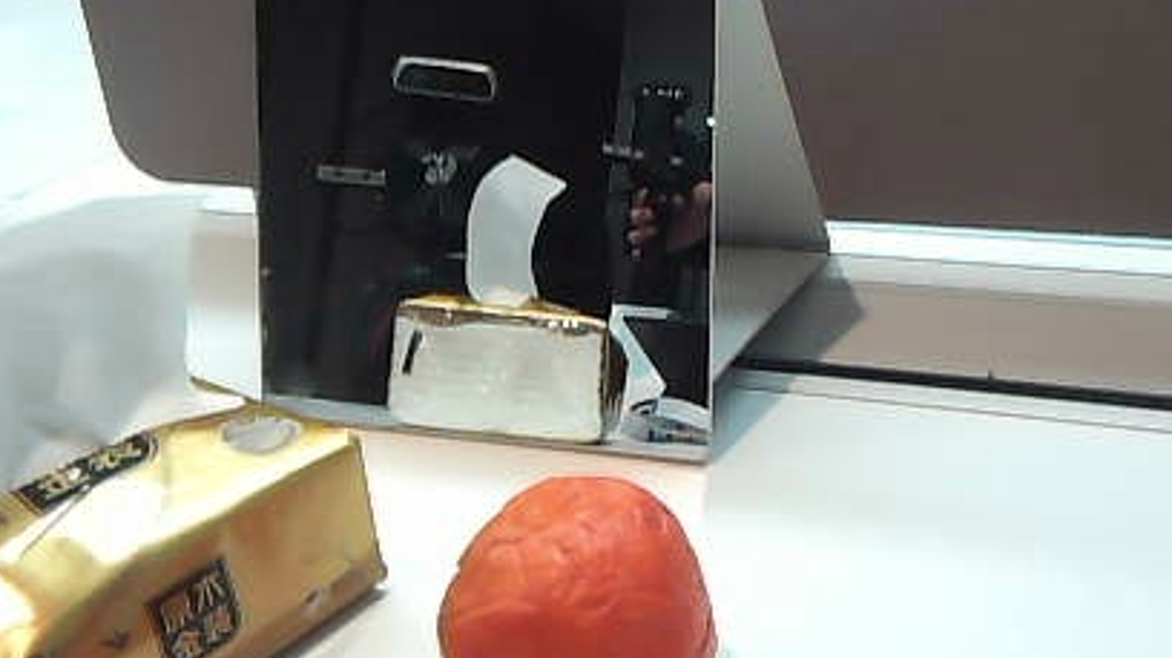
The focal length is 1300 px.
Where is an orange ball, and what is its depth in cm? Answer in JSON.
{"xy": [581, 584], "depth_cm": 31.7}
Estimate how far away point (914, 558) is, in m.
0.426
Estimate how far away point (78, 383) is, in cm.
38.8
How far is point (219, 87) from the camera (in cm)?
75.8
